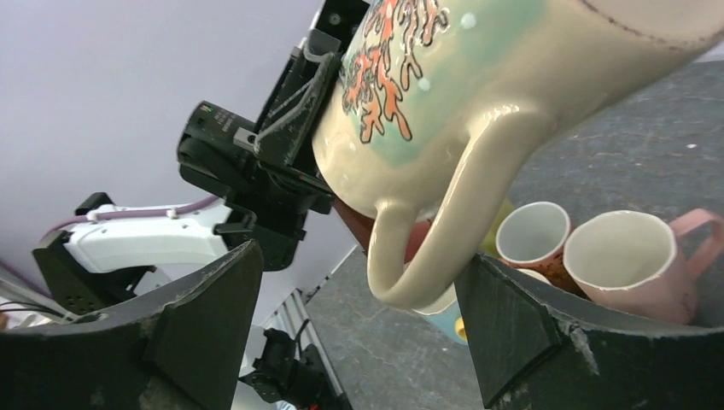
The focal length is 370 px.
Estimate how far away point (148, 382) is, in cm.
6.9
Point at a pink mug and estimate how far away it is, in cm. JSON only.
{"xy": [629, 268], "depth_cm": 34.0}
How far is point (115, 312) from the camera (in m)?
0.079
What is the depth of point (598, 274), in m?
0.341
